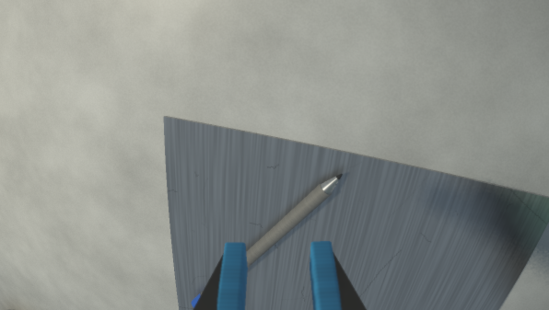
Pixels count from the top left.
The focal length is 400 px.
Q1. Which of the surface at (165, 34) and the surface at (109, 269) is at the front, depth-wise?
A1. the surface at (165, 34)

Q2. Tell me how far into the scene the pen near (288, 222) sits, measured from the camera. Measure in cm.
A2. 19.5 cm

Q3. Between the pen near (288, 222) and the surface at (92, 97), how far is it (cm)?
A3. 12.9 cm

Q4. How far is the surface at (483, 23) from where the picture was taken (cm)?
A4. 13.8 cm

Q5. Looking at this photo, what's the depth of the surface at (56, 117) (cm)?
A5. 22.1 cm

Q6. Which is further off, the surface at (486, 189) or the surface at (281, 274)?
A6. the surface at (281, 274)

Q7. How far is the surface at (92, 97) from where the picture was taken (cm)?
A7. 20.6 cm

